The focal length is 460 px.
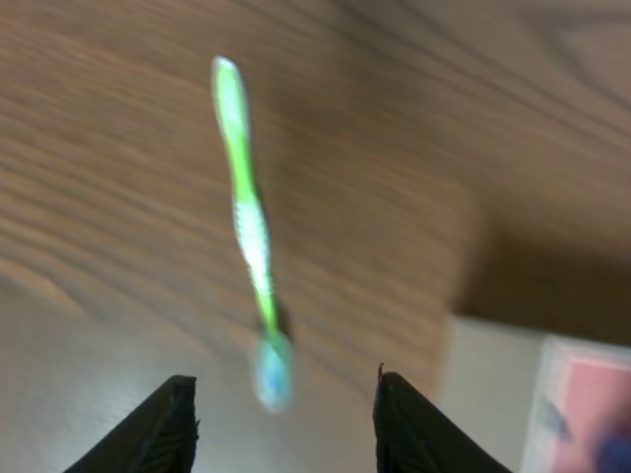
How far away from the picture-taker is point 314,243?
10.27 inches

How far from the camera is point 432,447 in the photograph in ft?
0.22

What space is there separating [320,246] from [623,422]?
207mm

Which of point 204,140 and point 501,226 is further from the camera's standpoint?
point 501,226

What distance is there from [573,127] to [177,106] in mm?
240

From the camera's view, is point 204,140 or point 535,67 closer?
point 204,140

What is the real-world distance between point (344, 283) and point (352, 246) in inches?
0.87

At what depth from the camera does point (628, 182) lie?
0.30 m

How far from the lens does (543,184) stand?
0.29m

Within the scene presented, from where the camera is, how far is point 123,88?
0.25 m

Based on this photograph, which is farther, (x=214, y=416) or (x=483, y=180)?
(x=483, y=180)

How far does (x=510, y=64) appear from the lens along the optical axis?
11.37 inches

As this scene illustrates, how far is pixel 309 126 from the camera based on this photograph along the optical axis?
0.27 metres

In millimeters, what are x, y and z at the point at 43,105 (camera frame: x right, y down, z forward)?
(-152, -74, 241)

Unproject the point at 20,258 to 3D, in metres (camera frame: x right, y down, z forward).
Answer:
(-0.161, 0.012, 0.233)

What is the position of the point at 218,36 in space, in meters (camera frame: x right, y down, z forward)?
(-0.057, -0.116, 0.260)

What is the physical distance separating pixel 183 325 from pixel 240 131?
0.366ft

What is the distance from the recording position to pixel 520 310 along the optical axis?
0.914ft

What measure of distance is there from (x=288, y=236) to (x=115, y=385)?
4.93 inches

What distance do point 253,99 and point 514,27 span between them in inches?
6.67

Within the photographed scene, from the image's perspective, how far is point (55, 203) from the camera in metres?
0.24
